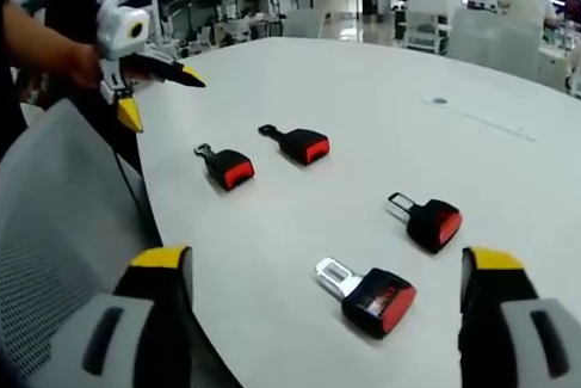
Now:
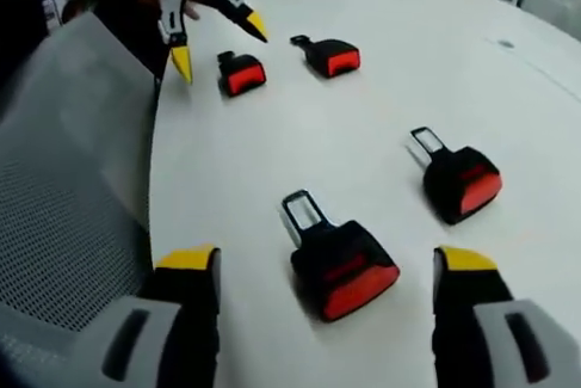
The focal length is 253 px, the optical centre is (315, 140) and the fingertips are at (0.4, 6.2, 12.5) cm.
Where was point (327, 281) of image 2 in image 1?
[373, 310]
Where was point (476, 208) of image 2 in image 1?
[448, 238]
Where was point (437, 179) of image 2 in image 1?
[416, 226]
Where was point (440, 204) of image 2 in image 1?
[424, 242]
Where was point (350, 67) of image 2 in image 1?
[322, 153]
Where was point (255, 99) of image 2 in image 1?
[250, 191]
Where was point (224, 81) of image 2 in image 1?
[219, 177]
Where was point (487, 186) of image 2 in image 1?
[453, 222]
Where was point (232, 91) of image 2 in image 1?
[227, 186]
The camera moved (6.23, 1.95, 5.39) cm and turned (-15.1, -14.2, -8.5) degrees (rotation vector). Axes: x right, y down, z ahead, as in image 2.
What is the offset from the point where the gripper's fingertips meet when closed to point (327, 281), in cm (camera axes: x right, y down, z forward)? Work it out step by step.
Same point in image 1: (373, 310)
Lens distortion: too large to triangulate
Estimated depth: about 11.0 cm
Right of the camera: about 0.6 cm
Down from the camera: about 6.9 cm
From the fingertips = (right, down, depth) - fingertips = (0.6, 6.9, 11.0) - (0.4, 6.2, 12.5) = (0.2, 0.7, -1.5) cm
Between the fingers? yes
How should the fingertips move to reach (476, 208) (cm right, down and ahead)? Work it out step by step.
Same point in image 1: (448, 238)
Lens distortion: large, but it mostly cancels out here
Without the rotation = (448, 238) rotated by (15.1, 14.2, 8.5) degrees = (512, 201)
Shift in x = 512 - 476 = 36 px
Pixels from centre = 512 - 315 = 197 px
Depth = (focal length * move right - pixels from centre * move ahead) / shift = (253 * 6.23 - 197 * 5.39) / 36 = (1576.19 - 1061.83) / 36 = 514.36 / 36 = 14.3 cm
Right of the camera: about 11.0 cm
Down from the camera: about 4.7 cm
From the fingertips = (right, down, depth) - fingertips = (11.0, 4.7, 14.3) - (0.4, 6.2, 12.5) = (10.6, -1.5, 1.8) cm
Between the fingers? no
